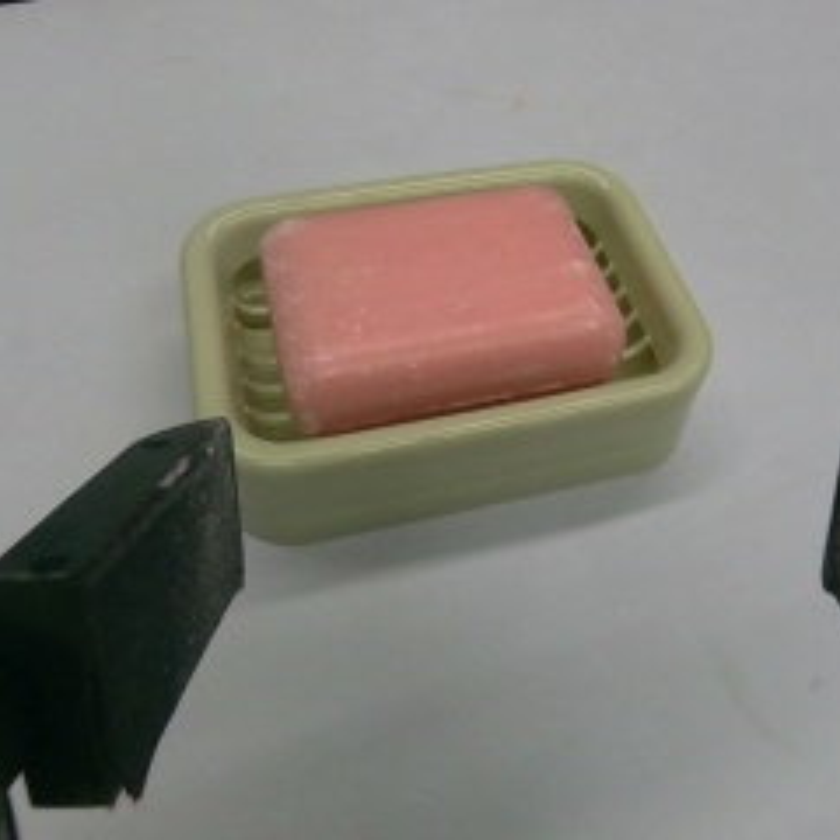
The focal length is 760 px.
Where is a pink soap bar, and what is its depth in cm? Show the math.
Position in the image: (439, 306)
Endpoints: (273, 332), (601, 277)
Size in the image = √((601 − 273)² + (332 − 277)²) = 333 px
Real size ≈ 7.4 cm
Depth = focal length × real size / size in the image = 760 × 7.4 / 333 = 16.9 cm
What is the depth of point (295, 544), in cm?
18.1
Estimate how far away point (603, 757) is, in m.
0.16
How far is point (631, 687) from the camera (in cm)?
16.9
